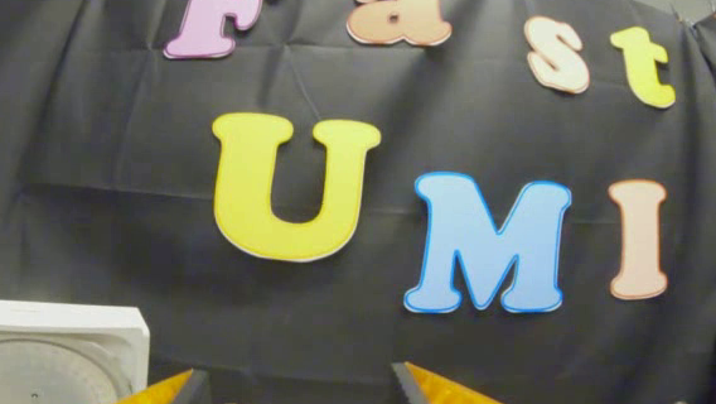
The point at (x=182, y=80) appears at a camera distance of 85.3 centimetres.
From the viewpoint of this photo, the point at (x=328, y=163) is 82.6 centimetres away.
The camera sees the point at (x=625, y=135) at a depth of 83.0 centimetres.
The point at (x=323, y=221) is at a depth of 80.7 centimetres.
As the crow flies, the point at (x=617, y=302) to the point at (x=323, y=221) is 71.2 centimetres.
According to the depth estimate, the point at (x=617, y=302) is 76.3 centimetres from the camera.
